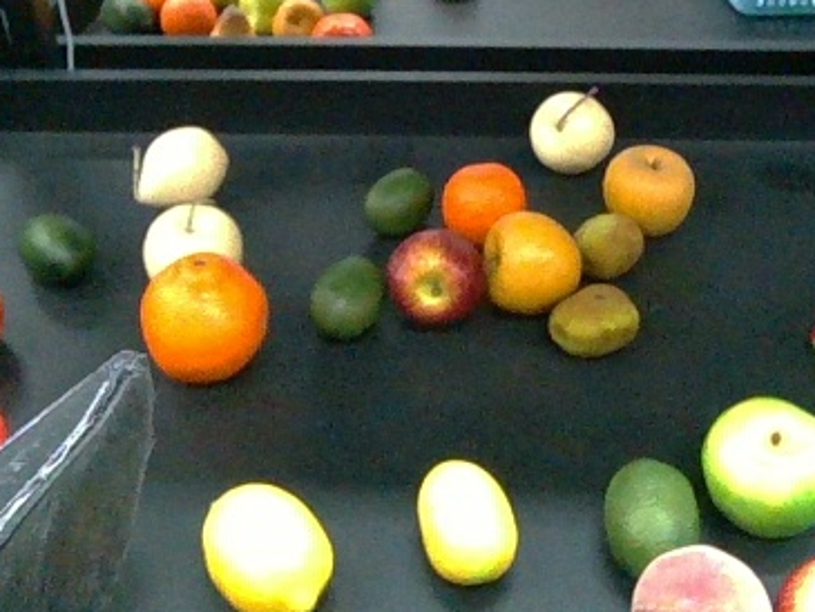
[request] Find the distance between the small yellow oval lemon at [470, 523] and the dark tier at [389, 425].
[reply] 5.2 in
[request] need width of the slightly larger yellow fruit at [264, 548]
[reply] 3.5 in
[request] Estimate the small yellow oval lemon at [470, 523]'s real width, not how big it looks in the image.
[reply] 2.3 in
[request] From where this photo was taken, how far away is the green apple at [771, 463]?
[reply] 21.3 in
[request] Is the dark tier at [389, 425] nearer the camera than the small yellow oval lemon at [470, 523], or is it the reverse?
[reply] the small yellow oval lemon
